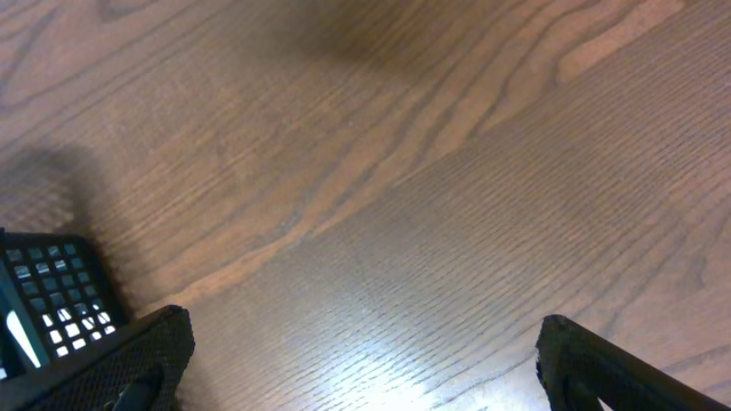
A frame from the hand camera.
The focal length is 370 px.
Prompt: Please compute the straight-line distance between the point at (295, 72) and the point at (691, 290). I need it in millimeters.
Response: 339mm or so.

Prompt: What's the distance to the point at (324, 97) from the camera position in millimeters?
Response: About 294mm from the camera.

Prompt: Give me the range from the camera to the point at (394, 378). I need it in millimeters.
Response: Looks like 290mm.

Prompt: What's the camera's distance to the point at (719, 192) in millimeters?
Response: Roughly 264mm.

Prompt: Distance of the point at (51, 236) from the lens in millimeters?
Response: The point at (51, 236) sits about 281mm away.

